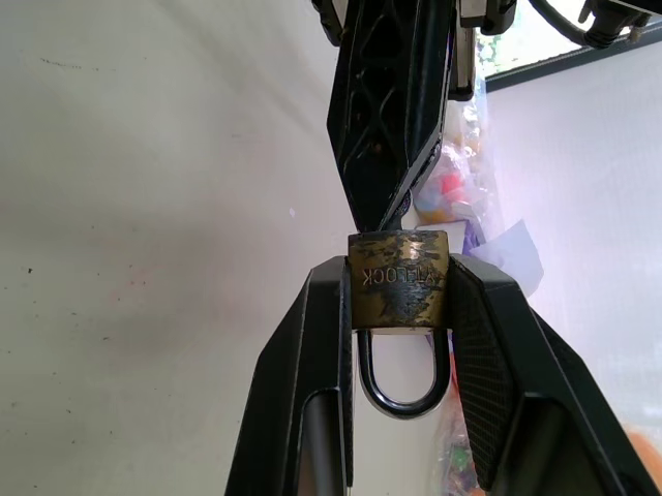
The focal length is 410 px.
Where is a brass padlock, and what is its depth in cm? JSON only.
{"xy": [398, 277], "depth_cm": 9.1}
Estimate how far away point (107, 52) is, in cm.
16.7
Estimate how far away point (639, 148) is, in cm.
67.9
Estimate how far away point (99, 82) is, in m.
0.161
